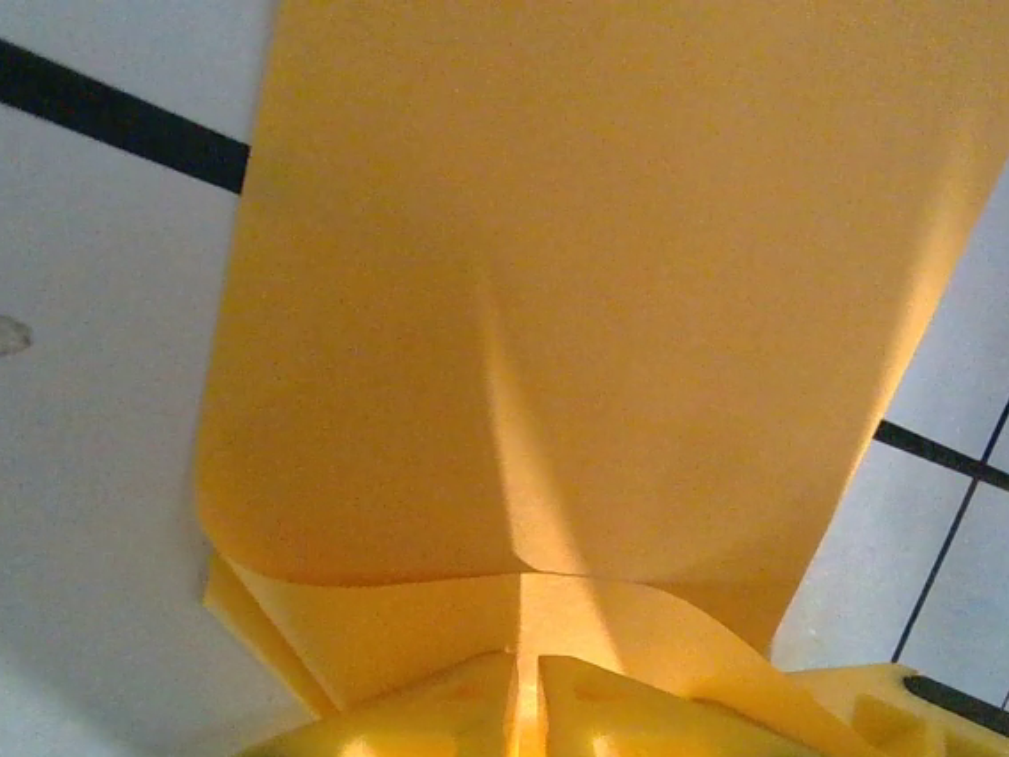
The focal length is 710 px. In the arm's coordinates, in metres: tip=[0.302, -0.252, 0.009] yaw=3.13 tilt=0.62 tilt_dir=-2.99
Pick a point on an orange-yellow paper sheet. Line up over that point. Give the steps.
Orange-yellow paper sheet: pixel (588, 274)
Going straight down, the gripper lands at: (517, 681)
Gap right in the image ~ 0.009 m
Gap up in the image ~ 0.053 m
Image right, in the arm's axes = (cos(yaw), sin(yaw)) = (cos(3.13), sin(3.13)) = (-1.000, 0.012)
Image up, in the arm's axes = (-sin(yaw), cos(yaw)) = (-0.012, -1.000)
Move = gap right * image right + gap up * image up = 0.009 * (-1.000, 0.012) + 0.053 * (-0.012, -1.000) = (-0.010, -0.053) m
Goal = tip + move = (0.302, -0.252) + (-0.010, -0.053) = (0.292, -0.305) m
Distance to move = sqrt((-0.010)**2 + (-0.053)**2) = 0.054 m
Lined up already (within 0.02 m)? 0.054 >= 0.02, so no
